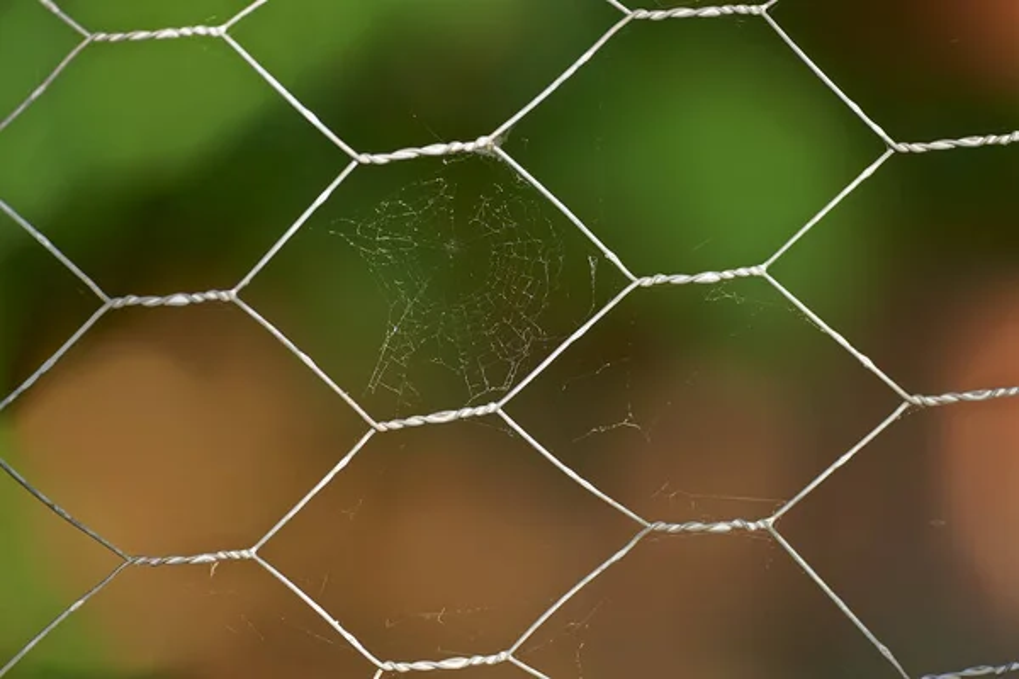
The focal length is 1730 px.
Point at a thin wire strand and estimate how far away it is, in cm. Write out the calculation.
Pixel: (838, 338)
Edges: (763, 274), (909, 399)
Apparent size = √((909 - 763)² + (399 - 274)²) = 192 px
True size ≈ 3.6 cm
Distance from the camera = focal length × true size / apparent size = 1730 × 3.6 / 192 = 32.4 cm
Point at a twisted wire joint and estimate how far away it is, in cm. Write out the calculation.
Pixel: (430, 151)
Edges: (357, 160), (498, 143)
Apparent size = √((498 - 357)² + (160 - 143)²) = 142 px
True size ≈ 2.5 cm
Distance from the camera = focal length × true size / apparent size = 1730 × 2.5 / 142 = 30.5 cm
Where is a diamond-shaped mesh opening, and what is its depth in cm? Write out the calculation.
Pixel: (703, 403)
Edges: (510, 409), (894, 396)
Apparent size = √((894 - 510)² + (409 - 396)²) = 384 px
True size ≈ 7.2 cm
Distance from the camera = focal length × true size / apparent size = 1730 × 7.2 / 384 = 32.4 cm
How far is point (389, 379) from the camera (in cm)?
31.8
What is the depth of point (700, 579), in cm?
32.9
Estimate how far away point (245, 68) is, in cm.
30.8
